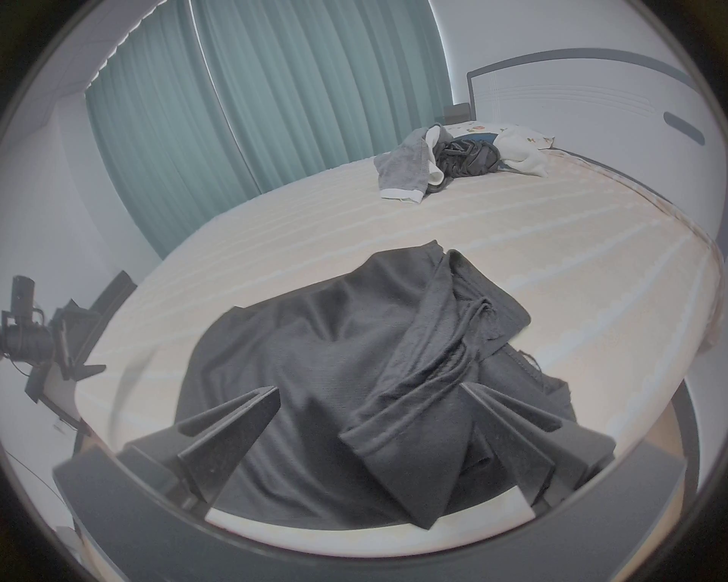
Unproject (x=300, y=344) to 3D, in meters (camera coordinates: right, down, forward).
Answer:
(-0.055, 0.045, 0.162)

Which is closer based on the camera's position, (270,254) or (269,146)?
(270,254)

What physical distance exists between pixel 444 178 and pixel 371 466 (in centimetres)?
49.3

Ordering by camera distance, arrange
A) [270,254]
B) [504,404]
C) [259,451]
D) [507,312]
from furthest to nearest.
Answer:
[270,254]
[507,312]
[259,451]
[504,404]

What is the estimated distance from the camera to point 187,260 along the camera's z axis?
0.577 m

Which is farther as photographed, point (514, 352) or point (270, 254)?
point (270, 254)

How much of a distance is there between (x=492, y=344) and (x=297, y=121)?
1.753m

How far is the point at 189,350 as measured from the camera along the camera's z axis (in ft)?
0.713

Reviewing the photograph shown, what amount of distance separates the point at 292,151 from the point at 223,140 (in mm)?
592

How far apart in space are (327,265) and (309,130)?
1537 mm

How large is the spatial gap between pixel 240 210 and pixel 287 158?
704 millimetres

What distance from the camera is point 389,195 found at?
1.307 feet

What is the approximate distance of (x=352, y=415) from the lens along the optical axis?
0.111 meters

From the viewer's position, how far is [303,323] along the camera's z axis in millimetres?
179

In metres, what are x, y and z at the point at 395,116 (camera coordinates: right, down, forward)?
(0.245, -1.337, 1.184)

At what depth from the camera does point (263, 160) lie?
50.91 inches

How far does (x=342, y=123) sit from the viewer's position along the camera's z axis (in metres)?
1.189

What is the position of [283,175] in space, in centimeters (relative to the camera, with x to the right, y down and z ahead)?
(-65.8, -94.9, 140.6)

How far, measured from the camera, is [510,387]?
9.7cm

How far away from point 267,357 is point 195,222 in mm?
2228

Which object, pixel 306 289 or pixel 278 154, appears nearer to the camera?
pixel 306 289

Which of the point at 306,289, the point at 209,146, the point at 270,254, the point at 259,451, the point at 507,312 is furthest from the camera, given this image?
the point at 209,146

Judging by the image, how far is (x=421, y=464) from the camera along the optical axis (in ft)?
0.272
